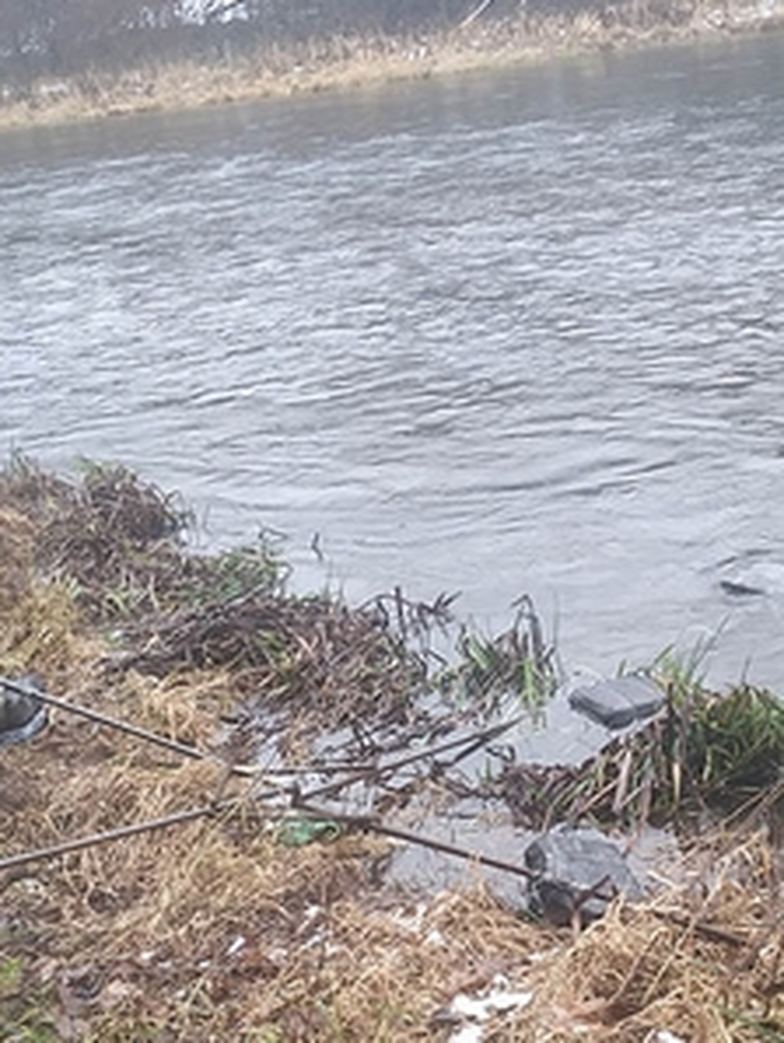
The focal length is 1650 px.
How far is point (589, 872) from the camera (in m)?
4.594
